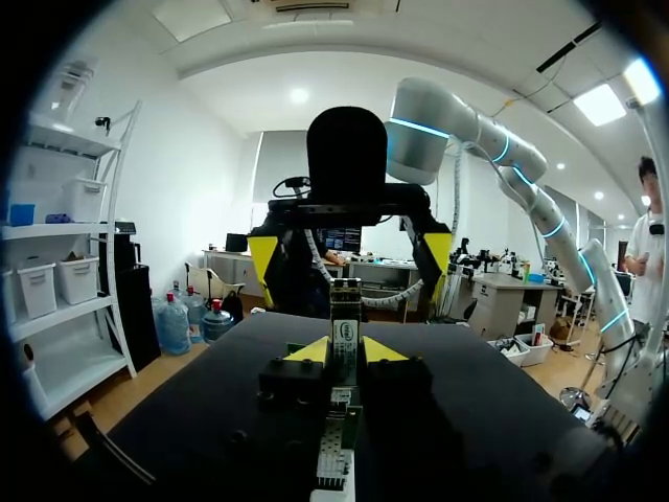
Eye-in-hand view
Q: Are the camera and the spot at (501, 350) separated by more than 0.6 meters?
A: Yes
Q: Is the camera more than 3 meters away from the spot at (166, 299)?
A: No
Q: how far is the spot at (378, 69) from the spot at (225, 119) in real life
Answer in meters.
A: Around 2.13 meters
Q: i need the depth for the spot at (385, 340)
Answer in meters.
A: Around 0.52 meters
